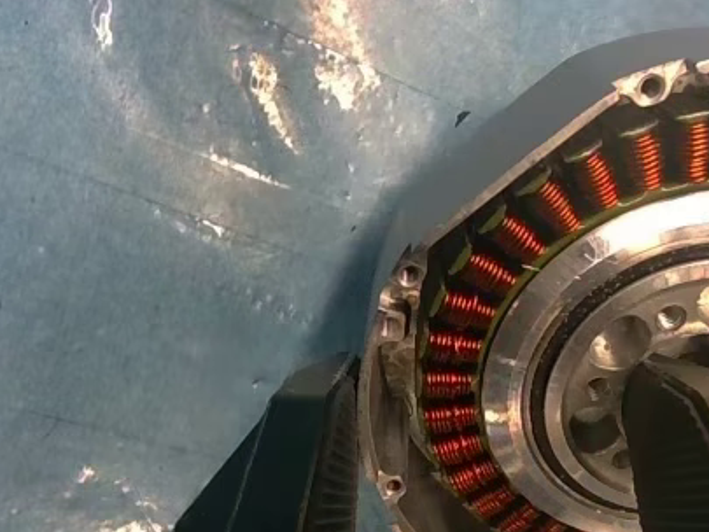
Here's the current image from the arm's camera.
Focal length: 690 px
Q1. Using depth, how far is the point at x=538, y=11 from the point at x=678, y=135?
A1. 2.3 in.

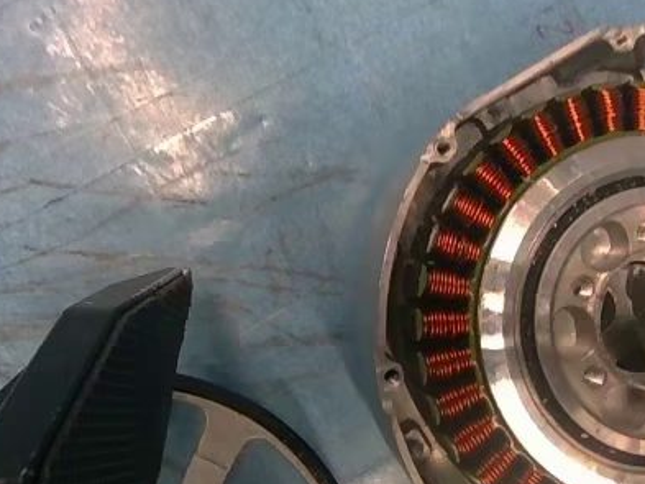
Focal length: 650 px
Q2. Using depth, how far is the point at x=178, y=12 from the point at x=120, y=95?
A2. 0.8 in.

